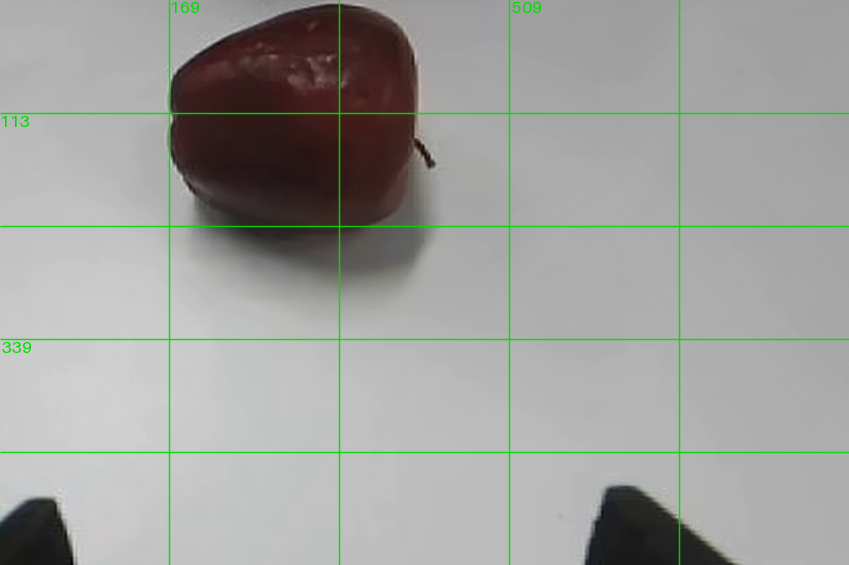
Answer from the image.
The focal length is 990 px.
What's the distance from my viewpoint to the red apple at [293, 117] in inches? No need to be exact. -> 12 inches
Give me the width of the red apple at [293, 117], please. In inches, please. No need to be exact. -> 3 inches
